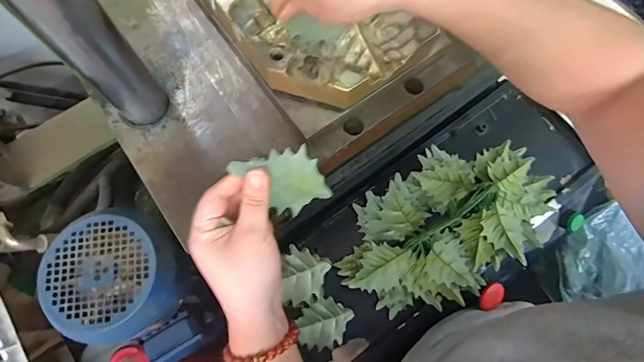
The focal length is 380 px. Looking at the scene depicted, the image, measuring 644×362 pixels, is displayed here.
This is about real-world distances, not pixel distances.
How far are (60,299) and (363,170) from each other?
0.448 m

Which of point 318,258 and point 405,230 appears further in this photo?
point 405,230

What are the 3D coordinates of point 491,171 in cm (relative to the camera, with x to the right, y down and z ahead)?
(22.9, -1.3, 50.8)

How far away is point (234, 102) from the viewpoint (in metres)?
0.409

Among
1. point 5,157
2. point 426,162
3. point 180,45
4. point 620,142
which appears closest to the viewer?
point 620,142

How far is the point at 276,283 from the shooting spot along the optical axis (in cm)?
29.6

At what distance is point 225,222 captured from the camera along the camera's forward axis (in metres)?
0.300

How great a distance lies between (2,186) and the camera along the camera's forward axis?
0.547m

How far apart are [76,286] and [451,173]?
53.6cm

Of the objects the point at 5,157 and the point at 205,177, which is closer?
the point at 205,177

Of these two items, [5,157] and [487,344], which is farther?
[5,157]

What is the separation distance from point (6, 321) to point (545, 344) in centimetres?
78.8

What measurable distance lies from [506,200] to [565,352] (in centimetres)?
28.1

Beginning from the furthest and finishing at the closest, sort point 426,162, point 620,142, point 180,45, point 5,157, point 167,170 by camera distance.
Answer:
point 5,157 > point 426,162 > point 180,45 > point 167,170 > point 620,142

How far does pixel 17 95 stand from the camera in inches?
26.19

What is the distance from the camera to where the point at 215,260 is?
0.286 m

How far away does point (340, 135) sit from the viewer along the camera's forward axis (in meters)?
0.397

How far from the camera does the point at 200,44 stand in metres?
0.433

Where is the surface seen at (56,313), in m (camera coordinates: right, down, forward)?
(-0.361, 0.181, 0.511)

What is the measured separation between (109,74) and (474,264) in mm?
447

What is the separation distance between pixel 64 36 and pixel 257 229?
0.654ft

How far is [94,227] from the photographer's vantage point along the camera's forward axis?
1.767 feet

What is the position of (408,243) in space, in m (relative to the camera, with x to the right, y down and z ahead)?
(0.102, 0.073, 0.439)
